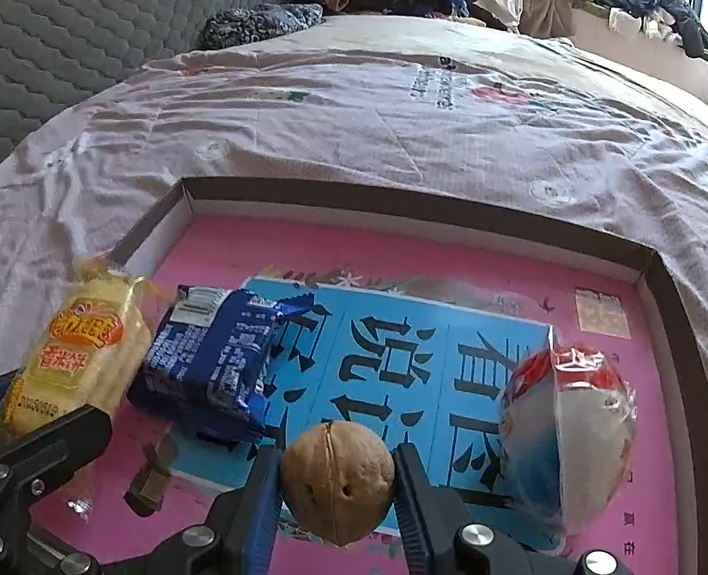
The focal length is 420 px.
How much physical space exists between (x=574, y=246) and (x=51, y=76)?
2.637 feet

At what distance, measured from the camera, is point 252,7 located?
105.8cm

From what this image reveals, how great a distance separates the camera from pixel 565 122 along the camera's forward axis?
15.98 inches

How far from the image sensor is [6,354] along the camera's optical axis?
0.618ft

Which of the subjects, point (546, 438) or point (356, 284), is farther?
point (356, 284)

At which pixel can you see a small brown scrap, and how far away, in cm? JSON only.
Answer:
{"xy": [151, 479], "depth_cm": 14.2}

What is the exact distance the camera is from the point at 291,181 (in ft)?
0.811

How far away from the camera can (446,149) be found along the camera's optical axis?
0.319m

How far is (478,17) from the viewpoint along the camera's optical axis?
1.520 metres

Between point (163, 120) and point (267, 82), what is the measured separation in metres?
0.139

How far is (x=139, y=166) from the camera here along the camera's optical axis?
1.089 ft

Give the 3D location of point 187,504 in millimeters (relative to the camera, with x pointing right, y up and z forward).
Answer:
(-65, -82, 136)

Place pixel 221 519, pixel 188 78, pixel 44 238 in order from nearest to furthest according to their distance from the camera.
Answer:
pixel 221 519
pixel 44 238
pixel 188 78

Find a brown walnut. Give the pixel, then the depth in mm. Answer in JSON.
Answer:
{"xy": [341, 466], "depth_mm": 98}

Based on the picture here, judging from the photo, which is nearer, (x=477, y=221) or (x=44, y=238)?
(x=477, y=221)

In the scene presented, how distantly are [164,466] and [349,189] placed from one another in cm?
17.7

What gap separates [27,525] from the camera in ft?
0.230

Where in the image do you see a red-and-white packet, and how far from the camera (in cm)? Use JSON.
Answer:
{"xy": [574, 418], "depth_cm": 10.9}

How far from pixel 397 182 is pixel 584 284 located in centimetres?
13.5

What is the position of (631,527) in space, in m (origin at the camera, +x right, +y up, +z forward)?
(0.115, -0.091, 0.120)

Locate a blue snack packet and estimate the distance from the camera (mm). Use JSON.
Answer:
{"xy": [209, 364], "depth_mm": 154}
